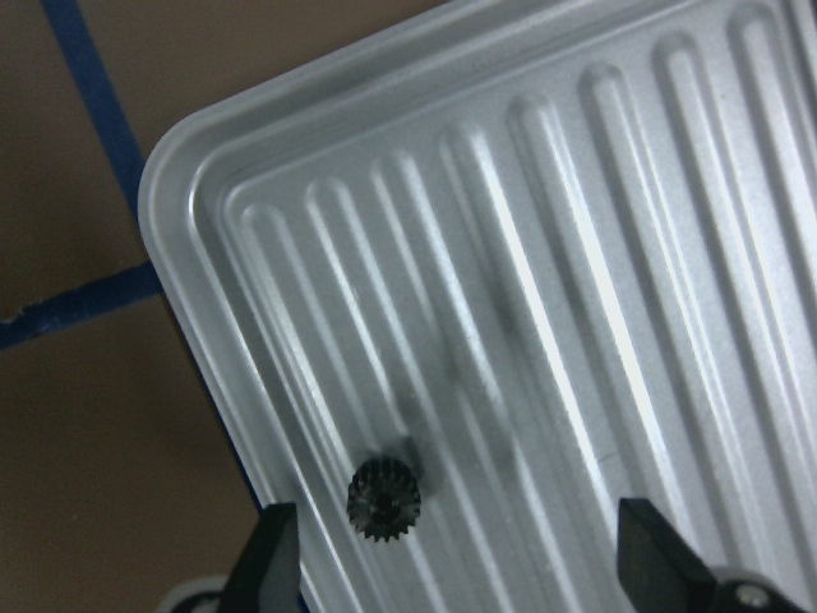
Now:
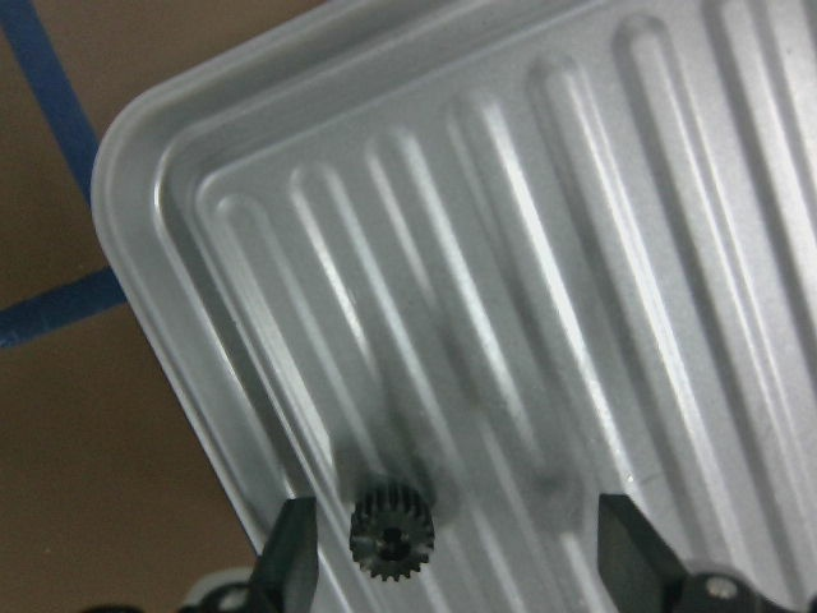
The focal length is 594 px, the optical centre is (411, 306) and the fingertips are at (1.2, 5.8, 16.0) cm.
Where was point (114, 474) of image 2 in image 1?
[140, 445]
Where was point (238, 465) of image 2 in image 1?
[252, 439]
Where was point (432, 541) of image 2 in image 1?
[418, 508]
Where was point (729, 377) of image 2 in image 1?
[675, 369]
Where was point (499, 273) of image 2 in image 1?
[481, 276]
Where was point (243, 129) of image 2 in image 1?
[267, 148]
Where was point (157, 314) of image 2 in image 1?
[188, 305]
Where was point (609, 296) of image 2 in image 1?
[574, 297]
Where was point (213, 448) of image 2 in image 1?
[232, 423]
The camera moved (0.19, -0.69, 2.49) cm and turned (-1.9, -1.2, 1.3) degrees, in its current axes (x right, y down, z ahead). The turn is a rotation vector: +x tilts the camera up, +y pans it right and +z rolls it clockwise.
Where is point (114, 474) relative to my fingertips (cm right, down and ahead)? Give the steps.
In image 1: (140, 445)
Lens distortion: small
Without the rotation = (140, 445) rotated by (1.9, 1.2, -1.3) degrees = (160, 429)
Shift in x = 160 - 114 = 46 px
Pixels from centre = 160 - 411 = -251 px
Depth = (focal length * move right - pixels from centre * move ahead) / shift = (594 * 0.19 - (-251) * 2.49) / 46 = (112.86 - (-624.99)) / 46 = 737.85 / 46 = 16.0 cm
Right of the camera = (x - centre x) * depth / focal length = (114 - 411) * 16.0 / 594 = -8.0 cm
Down from the camera = (y - centre y) * depth / focal length = (474 - 306) * 16.0 / 594 = 4.5 cm
Offset = (right, down, depth) - fingertips = (-8.0, 4.5, 16.0) - (1.2, 5.8, 16.0) = (-9.2, -1.3, 0.0) cm
Would closing now pinch that exact spot? no
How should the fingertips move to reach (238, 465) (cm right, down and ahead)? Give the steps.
In image 1: (252, 439)
Lens distortion: small
Without the rotation = (252, 439) rotated by (1.9, 1.2, -1.3) degrees = (269, 421)
Shift in y = 421 - 465 = -44 px
Pixels from centre = 421 - 306 = 115 px
Depth = (focal length * move down - pixels from centre * move ahead) / shift = (594 * (-0.69) - 115 * 2.49) / (-44) = (-409.86 - 286.35) / (-44) = -696.21 / (-44) = 15.8 cm
Right of the camera = (x - centre x) * depth / focal length = (238 - 411) * 15.8 / 594 = -4.6 cm
Down from the camera = (y - centre y) * depth / focal length = (465 - 306) * 15.8 / 594 = 4.2 cm
Offset = (right, down, depth) - fingertips = (-4.6, 4.2, 15.8) - (1.2, 5.8, 16.0) = (-5.8, -1.6, -0.2) cm
Would closing now pinch that exact spot? no
